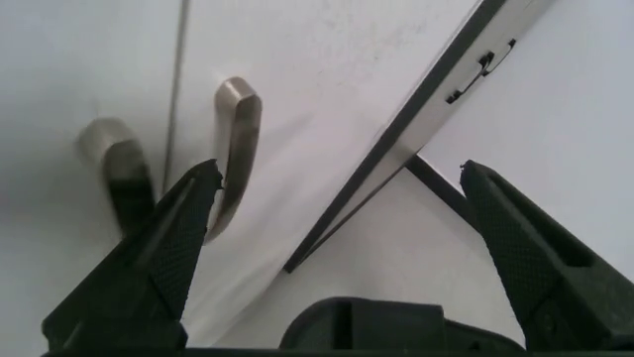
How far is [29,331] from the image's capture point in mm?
142

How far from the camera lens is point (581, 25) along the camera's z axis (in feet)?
2.237

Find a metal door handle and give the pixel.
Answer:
(236, 149)

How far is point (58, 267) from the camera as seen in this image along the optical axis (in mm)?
131

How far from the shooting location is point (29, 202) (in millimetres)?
104
